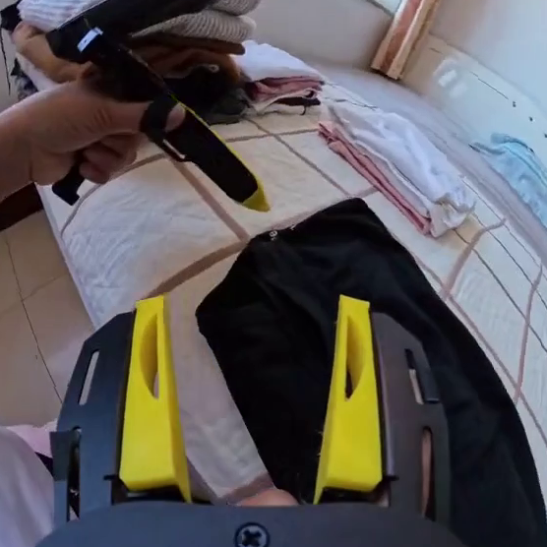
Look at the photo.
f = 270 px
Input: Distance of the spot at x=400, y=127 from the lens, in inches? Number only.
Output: 21.4
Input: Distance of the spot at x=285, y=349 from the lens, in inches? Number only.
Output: 8.8
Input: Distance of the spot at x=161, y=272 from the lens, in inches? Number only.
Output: 10.0
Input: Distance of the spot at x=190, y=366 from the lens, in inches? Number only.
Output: 8.7
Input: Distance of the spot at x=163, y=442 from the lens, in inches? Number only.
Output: 2.2
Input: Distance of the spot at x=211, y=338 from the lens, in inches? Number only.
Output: 8.7
